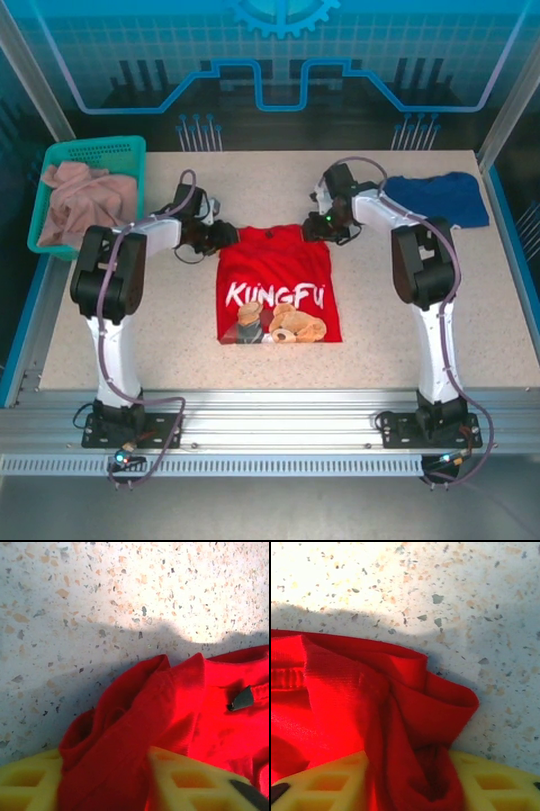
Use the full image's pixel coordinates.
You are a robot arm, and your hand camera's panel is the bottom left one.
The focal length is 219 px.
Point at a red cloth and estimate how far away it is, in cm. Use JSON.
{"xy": [111, 738], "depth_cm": 7.2}
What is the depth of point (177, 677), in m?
0.097
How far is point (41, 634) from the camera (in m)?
0.080
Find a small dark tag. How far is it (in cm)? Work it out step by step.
Location: (241, 699)
Endpoints: (230, 710), (252, 694)
Span in the image = √((252 - 230)² + (710 - 694)²) = 27 px
Physical span ≈ 1.7 cm
Depth = focal length · physical span / span in the image = 219 · 1.7 / 27 = 13.8 cm
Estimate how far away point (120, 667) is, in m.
0.102
